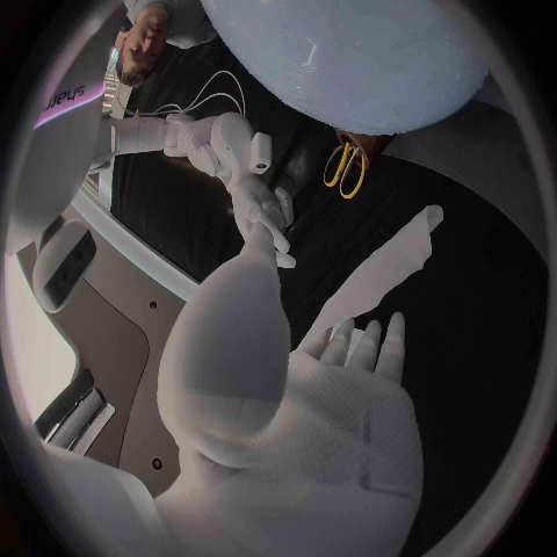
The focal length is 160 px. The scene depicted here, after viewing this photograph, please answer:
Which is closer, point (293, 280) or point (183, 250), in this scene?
point (293, 280)

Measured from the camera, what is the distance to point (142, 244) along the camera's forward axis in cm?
129.0

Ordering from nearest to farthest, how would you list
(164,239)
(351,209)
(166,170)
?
(351,209) < (166,170) < (164,239)

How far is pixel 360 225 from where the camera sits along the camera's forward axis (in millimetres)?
607

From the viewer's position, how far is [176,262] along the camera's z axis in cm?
144.2

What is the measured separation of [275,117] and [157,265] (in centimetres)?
149.4

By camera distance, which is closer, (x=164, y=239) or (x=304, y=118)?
(x=304, y=118)

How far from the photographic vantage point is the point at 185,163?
3.084 feet

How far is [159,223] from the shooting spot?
120.6 cm

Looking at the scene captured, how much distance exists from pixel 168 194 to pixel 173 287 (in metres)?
0.699

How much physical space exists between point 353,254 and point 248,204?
49.4cm

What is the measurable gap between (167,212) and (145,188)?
0.994 ft

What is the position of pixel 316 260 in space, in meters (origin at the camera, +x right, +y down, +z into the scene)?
(0.189, -0.077, 0.821)

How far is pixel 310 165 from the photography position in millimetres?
951

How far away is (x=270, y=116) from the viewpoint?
79.1 centimetres

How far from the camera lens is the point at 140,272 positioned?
1.169 metres

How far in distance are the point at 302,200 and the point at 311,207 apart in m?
0.092

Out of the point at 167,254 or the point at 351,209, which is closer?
the point at 351,209

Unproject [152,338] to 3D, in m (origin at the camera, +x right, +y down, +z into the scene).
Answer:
(-1.045, 0.390, 1.011)

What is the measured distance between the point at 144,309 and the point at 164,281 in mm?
307

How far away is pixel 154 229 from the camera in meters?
1.236

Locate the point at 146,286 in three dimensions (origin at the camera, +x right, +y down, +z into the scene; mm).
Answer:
(-1237, 54, 1157)

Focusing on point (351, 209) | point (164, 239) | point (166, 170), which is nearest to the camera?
point (351, 209)
